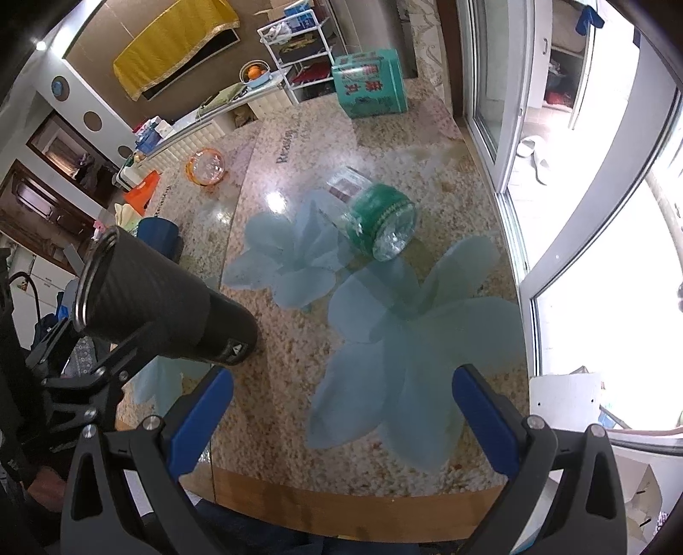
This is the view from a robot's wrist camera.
Q1. Roughly how far is point [205, 198] from the speckled granite tabletop at [298, 333] in the actual scene?
A1. roughly 309 millimeters

Q2. Let me know the depth of the speckled granite tabletop at [298, 333].
A2. roughly 254 millimeters

Q3. Can you see whether point [532, 296] or point [490, 110] is farther from the camera?
A3. point [490, 110]

Q4. what is distance of point [497, 212] to the camera
A4. roughly 1001 millimeters

Q5. which of point [543, 242] and point [547, 251] does the camera see from farther away
A5. point [543, 242]

Q6. Tell me the distance between the camera and point [205, 198].
A6. roughly 385 millimeters

Q7. Point [277, 416] is less than 160 millimeters from camera, true?
A7. no

